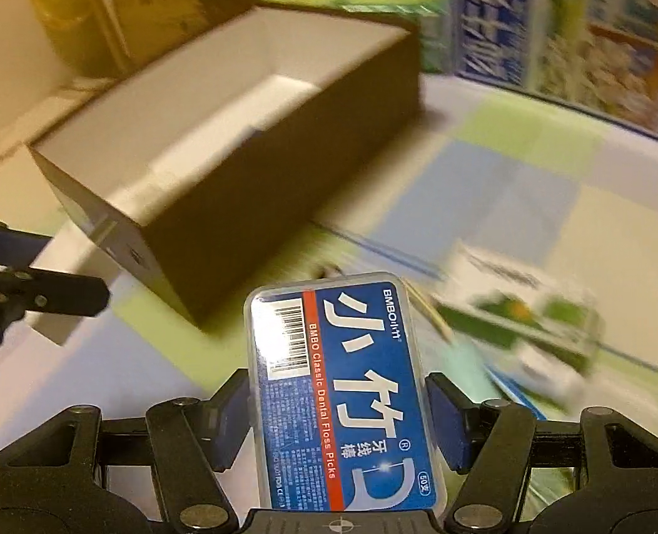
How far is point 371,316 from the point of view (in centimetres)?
13.3

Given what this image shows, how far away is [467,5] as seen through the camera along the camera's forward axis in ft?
1.536

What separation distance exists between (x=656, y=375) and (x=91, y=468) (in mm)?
349

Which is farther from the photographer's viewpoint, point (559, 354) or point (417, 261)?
point (417, 261)

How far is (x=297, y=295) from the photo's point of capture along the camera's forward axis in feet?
0.452

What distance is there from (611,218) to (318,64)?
0.386 m

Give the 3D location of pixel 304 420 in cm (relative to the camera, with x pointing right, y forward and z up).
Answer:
(-0.7, 12.0, -4.1)

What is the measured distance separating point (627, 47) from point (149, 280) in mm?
520

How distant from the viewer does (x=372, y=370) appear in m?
0.125

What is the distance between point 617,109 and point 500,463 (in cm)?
52.5

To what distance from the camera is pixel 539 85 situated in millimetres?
490

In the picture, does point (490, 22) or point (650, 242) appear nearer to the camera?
point (650, 242)

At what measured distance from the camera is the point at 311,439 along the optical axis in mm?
117

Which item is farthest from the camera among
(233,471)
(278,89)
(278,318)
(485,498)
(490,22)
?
(278,89)

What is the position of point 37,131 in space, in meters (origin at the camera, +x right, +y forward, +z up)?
(-0.959, 1.277, 0.444)

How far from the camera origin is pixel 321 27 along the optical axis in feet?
1.639

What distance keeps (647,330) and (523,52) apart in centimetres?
34.8

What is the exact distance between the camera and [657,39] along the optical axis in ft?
1.161

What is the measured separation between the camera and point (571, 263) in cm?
35.0

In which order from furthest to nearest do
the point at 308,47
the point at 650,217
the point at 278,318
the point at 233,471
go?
the point at 308,47 → the point at 650,217 → the point at 233,471 → the point at 278,318

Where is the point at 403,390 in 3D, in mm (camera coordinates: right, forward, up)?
(20, 123, -33)

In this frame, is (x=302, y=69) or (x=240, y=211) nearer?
(x=240, y=211)

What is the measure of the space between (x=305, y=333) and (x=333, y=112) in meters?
0.286
